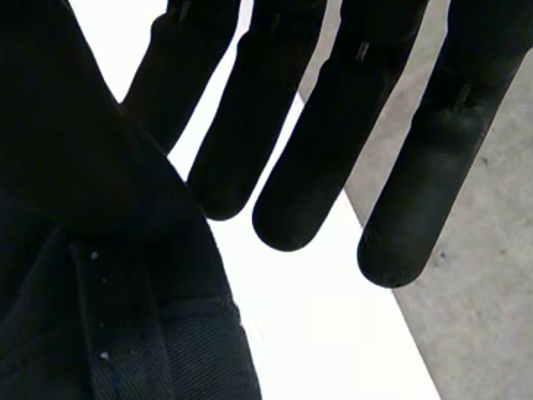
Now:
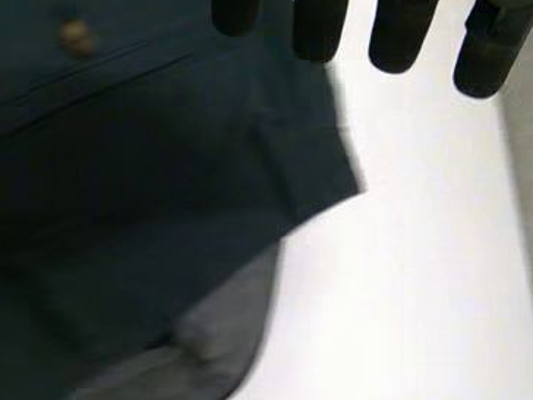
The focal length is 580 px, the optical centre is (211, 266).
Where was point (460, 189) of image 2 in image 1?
[327, 282]
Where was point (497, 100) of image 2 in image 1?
[348, 197]
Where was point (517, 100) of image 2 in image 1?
[364, 194]
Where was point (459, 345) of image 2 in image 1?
out of view
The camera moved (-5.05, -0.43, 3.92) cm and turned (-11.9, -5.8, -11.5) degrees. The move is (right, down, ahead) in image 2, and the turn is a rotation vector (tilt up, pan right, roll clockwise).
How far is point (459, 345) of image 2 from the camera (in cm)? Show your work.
In image 1: out of view, so can't triangulate
Depth by eye ≈ 52.0 cm
